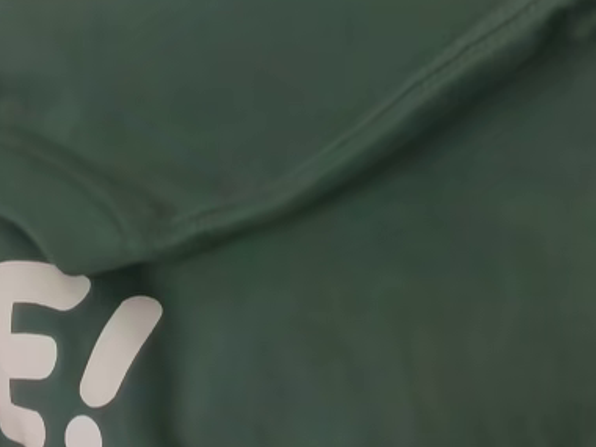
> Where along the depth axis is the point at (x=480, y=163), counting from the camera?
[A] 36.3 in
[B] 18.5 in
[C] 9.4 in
C
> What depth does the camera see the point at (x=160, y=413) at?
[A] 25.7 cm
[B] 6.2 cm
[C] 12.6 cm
A
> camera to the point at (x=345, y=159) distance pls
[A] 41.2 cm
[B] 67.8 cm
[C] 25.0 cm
C
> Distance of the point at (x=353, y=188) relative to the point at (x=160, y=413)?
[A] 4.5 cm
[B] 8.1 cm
B
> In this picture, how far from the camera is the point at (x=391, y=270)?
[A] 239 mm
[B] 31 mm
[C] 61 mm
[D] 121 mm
A
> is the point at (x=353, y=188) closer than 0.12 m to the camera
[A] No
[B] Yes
A
